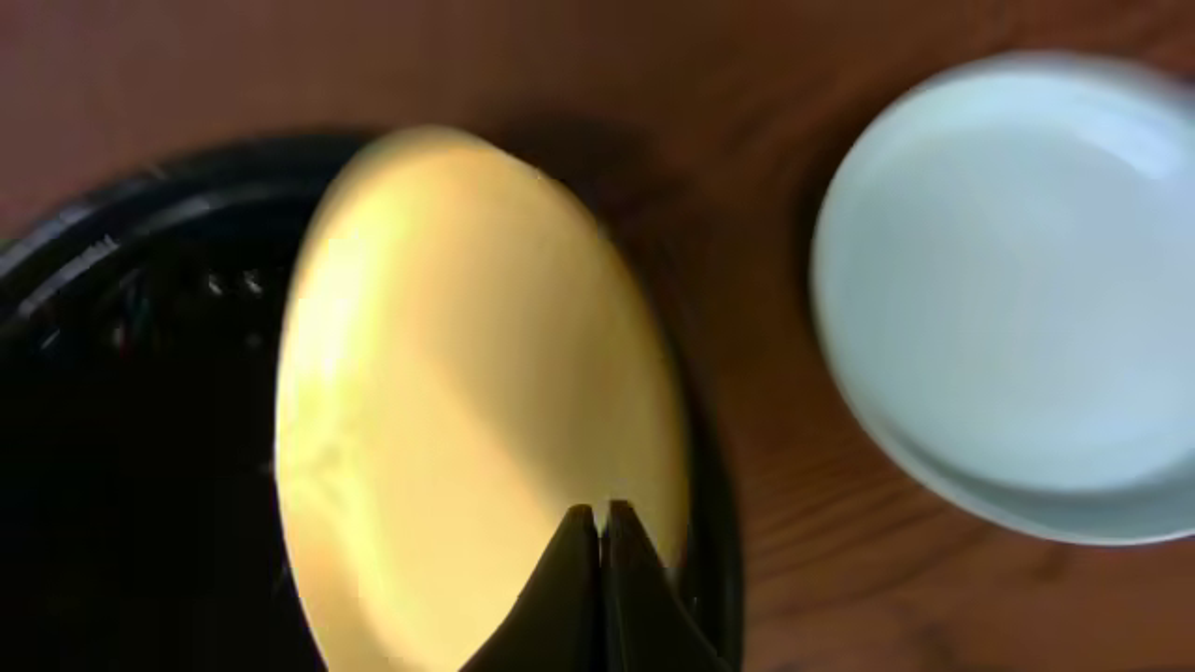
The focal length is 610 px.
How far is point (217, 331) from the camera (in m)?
0.27
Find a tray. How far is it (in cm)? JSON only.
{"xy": [112, 280], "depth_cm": 26.7}
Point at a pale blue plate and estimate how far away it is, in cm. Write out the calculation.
Position in the image: (1018, 280)
Edge pixels: (1002, 56), (1002, 525)
Size in pixels = 525 − 56 = 469 px
Actual size ≈ 19.9 cm
Depth = focal length × actual size / size in pixels = 610 × 19.9 / 469 = 25.9 cm
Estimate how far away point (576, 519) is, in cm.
8.6
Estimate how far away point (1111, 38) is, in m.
0.27
